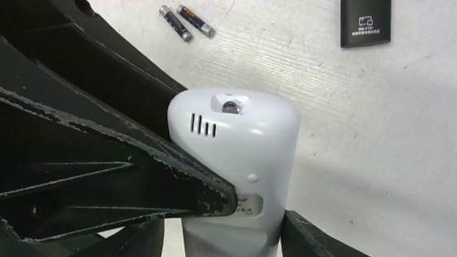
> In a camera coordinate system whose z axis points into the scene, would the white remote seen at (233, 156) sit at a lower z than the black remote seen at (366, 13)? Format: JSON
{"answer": "yes"}
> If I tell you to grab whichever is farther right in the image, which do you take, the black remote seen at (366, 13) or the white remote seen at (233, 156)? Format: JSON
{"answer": "the black remote"}
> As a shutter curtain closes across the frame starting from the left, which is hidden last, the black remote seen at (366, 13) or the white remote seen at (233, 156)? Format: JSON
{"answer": "the black remote"}
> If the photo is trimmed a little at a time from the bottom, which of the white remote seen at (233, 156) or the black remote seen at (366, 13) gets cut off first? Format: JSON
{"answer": "the white remote"}
